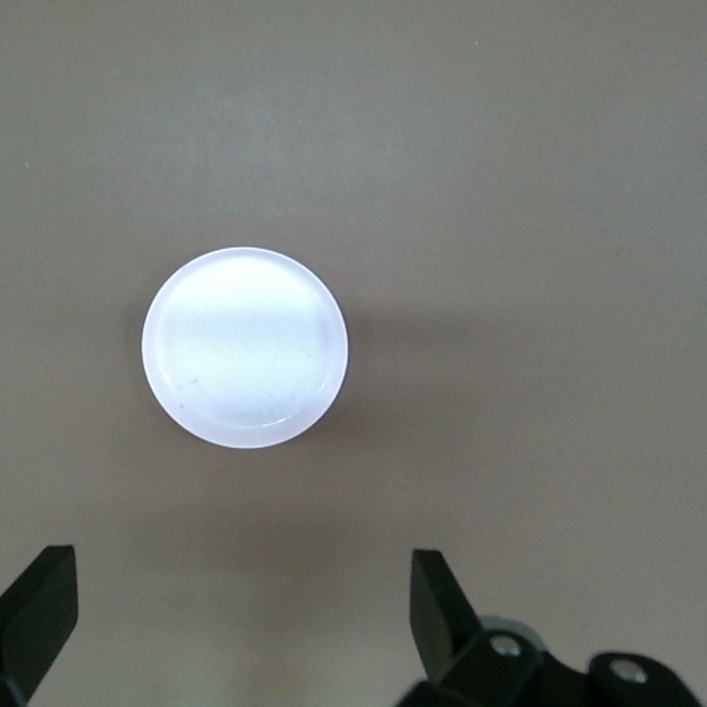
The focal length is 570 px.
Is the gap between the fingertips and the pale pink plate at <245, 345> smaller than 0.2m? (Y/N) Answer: N
